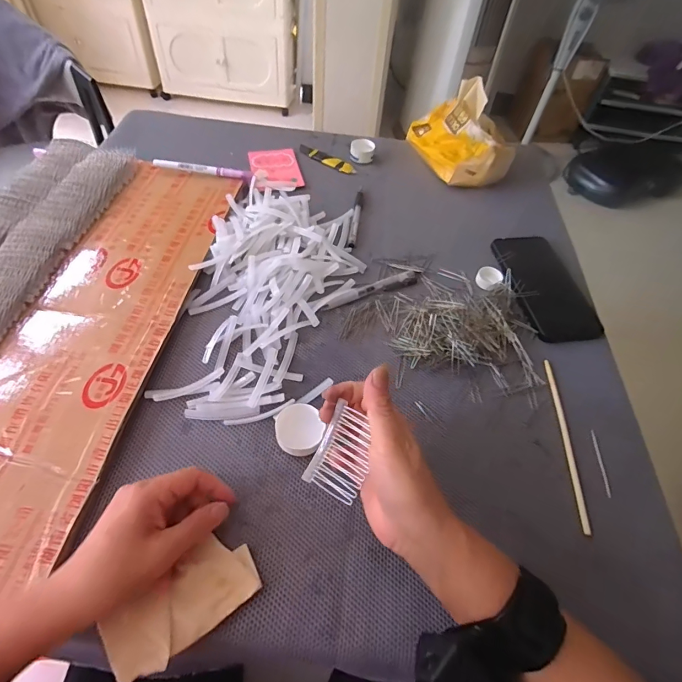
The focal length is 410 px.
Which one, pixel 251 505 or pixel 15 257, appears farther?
pixel 15 257

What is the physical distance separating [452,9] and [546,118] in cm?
75.2

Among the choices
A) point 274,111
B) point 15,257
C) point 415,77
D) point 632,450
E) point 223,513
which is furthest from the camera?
point 274,111

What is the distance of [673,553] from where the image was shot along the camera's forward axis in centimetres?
33.9

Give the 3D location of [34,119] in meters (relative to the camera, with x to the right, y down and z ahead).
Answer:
(-0.883, -0.638, 1.189)

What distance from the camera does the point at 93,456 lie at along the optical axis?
0.33 metres

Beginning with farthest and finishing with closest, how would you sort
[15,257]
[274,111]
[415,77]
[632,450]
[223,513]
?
1. [274,111]
2. [415,77]
3. [15,257]
4. [632,450]
5. [223,513]

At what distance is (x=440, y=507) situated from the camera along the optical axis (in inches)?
9.99

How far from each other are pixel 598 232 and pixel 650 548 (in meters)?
2.14

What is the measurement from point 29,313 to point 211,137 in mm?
400

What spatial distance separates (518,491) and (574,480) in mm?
55

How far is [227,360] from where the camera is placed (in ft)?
1.35

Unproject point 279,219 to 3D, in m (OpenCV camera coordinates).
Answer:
(-0.079, -0.155, 0.527)

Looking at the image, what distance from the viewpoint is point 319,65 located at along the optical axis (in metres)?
1.77

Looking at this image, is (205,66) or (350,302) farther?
(205,66)

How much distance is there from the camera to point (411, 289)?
1.605 ft

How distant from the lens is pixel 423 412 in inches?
15.57

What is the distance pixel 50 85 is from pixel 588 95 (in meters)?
2.26

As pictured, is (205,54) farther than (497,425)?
Yes

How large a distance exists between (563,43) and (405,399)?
2.03 meters

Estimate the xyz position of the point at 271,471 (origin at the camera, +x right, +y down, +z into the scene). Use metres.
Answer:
(-0.060, 0.112, 0.354)

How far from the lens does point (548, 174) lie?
83.34 inches

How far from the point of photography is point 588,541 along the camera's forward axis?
332 millimetres
